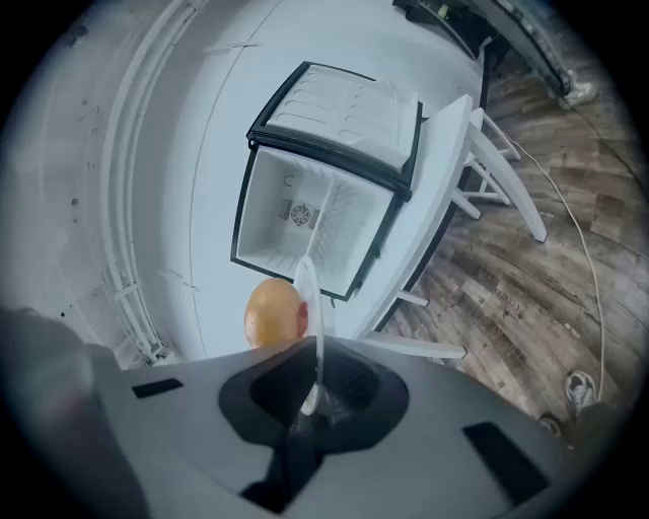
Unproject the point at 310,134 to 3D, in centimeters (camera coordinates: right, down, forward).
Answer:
(-2.8, -31.8, 32.3)

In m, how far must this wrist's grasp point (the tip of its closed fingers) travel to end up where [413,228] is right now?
0.35

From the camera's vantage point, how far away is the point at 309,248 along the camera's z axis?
517 mm

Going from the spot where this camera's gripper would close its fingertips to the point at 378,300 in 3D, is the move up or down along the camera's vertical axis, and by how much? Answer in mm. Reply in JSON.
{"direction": "down", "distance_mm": 58}

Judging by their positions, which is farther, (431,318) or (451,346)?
(431,318)

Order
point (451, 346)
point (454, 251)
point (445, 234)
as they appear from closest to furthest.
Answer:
1. point (451, 346)
2. point (454, 251)
3. point (445, 234)

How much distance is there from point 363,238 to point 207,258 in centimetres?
150.7

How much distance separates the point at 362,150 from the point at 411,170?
0.473 feet

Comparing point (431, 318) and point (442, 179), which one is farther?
point (431, 318)

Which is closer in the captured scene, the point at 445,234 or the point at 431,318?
the point at 431,318

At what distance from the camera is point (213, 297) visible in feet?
4.89

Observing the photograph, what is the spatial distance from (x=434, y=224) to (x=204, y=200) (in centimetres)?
157.7

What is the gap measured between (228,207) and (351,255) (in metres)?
1.11

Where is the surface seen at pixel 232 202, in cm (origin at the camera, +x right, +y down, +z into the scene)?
(-72.4, -47.2, 110.0)

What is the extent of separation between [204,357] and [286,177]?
10.846 feet

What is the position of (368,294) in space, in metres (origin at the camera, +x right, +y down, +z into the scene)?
(0.146, 0.108, 0.464)

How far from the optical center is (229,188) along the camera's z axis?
1.05 m

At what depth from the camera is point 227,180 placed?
103.3 centimetres

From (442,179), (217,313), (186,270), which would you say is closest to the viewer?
(442,179)

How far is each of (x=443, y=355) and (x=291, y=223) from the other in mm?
961

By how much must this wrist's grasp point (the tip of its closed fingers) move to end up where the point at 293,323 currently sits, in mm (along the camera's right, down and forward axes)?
(-19, 6, 29)

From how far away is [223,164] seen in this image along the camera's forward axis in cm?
98.2

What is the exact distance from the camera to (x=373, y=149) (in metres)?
0.31

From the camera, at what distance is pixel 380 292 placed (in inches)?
15.50

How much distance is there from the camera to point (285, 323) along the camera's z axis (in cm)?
13.3

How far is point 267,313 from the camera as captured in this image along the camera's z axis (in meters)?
0.13

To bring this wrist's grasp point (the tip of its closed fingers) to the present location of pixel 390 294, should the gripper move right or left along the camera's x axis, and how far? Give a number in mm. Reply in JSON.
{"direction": "right", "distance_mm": 199}
